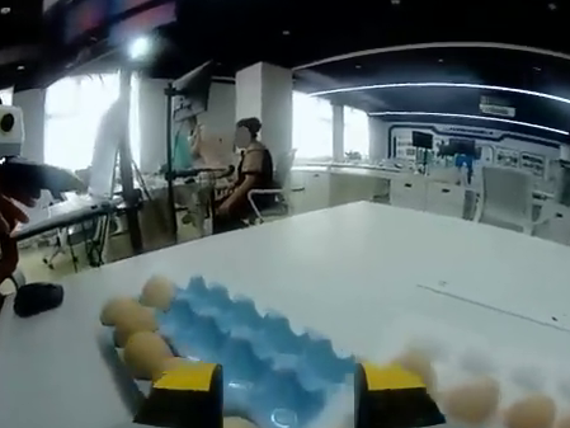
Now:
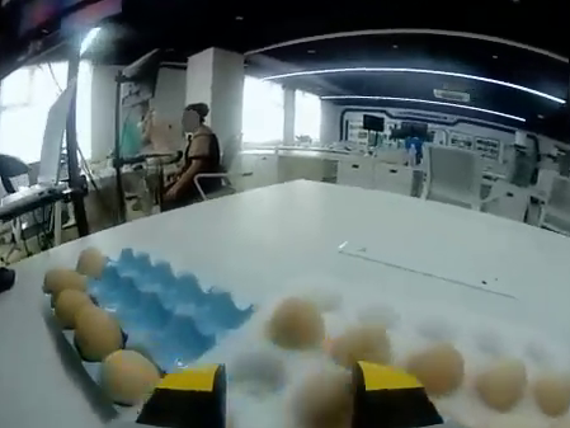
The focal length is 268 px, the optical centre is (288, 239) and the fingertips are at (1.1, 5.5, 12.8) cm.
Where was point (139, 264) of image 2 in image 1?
[195, 288]
